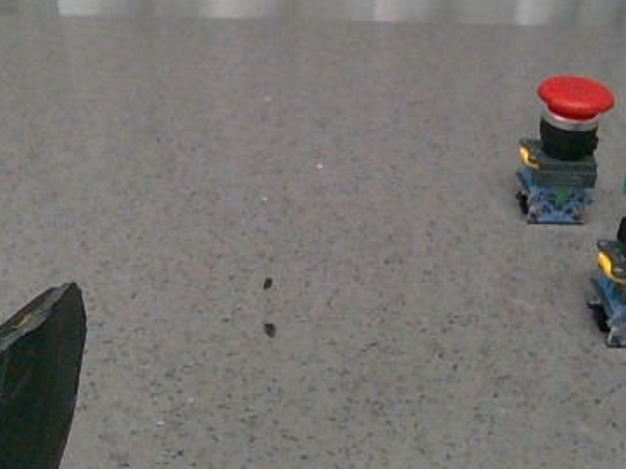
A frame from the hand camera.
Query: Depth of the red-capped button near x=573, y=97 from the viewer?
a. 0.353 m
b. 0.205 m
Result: a. 0.353 m
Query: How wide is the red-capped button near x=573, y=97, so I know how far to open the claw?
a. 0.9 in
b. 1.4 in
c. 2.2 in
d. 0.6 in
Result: b. 1.4 in
